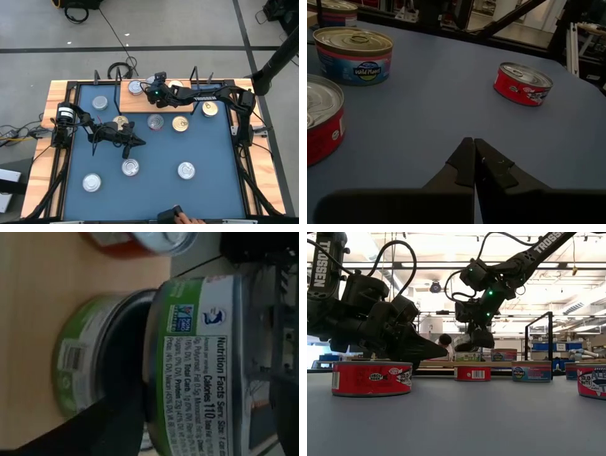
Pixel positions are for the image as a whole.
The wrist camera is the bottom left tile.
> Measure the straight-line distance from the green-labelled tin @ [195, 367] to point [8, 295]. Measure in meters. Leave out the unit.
0.086
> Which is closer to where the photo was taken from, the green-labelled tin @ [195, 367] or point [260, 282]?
green-labelled tin @ [195, 367]
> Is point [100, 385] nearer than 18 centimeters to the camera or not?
Yep
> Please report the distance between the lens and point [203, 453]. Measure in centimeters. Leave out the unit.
10.2
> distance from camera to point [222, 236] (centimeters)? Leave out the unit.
196.3
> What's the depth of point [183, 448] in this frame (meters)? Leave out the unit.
0.103
